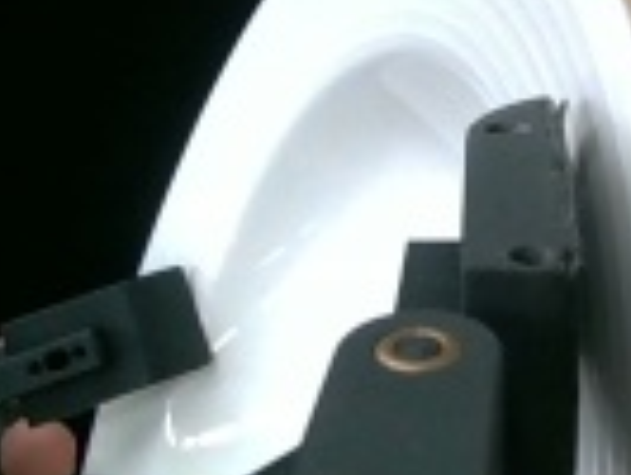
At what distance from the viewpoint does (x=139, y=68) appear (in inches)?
50.09

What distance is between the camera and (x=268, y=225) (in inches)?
8.97

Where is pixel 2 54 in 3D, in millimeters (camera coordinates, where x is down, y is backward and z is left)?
(-204, -1207, 336)

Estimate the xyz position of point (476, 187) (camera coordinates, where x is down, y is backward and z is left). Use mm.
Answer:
(-4, -88, -14)

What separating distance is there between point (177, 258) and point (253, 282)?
0.88 inches

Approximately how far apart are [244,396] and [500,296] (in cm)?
15.6

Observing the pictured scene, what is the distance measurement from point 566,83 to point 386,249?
0.088m

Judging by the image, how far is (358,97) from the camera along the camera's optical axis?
0.652 ft

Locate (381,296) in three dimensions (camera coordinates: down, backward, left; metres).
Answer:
(0.011, -0.202, -0.013)

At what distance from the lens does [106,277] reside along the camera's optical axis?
128.5 centimetres

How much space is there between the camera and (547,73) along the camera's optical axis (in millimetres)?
126

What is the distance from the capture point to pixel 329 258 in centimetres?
21.7

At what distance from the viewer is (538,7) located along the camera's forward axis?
131 millimetres

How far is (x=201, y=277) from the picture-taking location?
238mm

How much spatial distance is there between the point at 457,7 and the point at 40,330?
0.120 m

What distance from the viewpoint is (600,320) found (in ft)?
0.296

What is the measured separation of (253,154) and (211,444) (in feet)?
0.200
